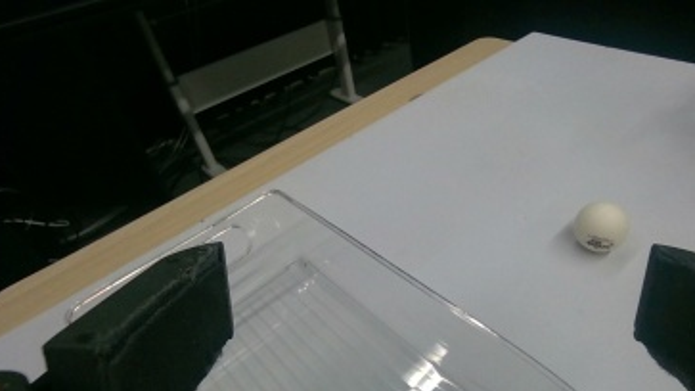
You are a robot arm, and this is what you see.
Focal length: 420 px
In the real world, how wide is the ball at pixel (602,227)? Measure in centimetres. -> ~3.8 centimetres
